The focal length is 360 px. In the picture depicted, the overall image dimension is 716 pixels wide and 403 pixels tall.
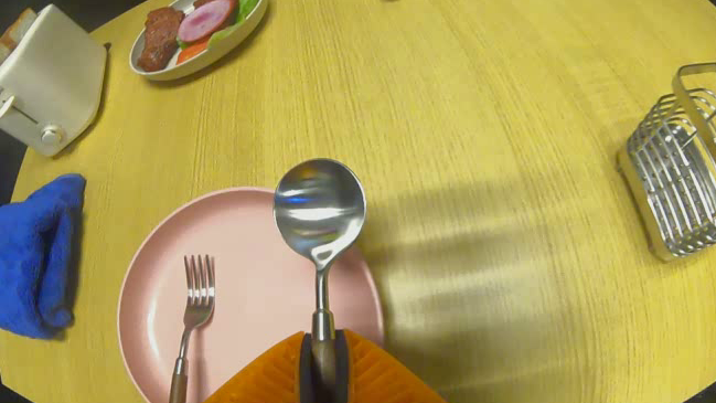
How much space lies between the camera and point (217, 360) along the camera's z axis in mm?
213

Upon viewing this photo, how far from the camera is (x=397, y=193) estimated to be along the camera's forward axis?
0.24 m

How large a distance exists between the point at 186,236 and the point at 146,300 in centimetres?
7.0

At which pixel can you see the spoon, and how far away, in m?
(320, 225), 0.145 m

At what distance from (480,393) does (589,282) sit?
0.345ft

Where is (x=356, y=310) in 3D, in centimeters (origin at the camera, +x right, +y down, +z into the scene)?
(0.0, 7.6, 20.7)

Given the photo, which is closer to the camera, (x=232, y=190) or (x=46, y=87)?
(x=232, y=190)

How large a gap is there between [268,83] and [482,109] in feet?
0.66

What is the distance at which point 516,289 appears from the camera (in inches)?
7.87

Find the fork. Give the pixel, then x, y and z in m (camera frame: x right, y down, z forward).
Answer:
(192, 325), at (-0.116, 0.103, 0.220)

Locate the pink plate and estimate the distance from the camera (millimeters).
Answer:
[239, 246], 244 millimeters

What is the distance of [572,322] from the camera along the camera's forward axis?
0.596 ft

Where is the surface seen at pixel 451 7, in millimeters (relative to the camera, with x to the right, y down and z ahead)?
(104, -232, 312)

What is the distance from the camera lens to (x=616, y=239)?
0.20 meters

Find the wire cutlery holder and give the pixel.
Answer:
[704, 159]

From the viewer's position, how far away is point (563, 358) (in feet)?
0.57

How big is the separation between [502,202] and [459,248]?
0.156ft

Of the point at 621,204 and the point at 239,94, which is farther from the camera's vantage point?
the point at 239,94

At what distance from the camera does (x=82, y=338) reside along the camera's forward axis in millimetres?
235

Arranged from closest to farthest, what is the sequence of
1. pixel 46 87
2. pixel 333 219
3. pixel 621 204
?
pixel 333 219 < pixel 621 204 < pixel 46 87

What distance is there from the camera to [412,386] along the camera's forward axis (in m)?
0.10

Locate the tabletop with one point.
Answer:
(494, 115)
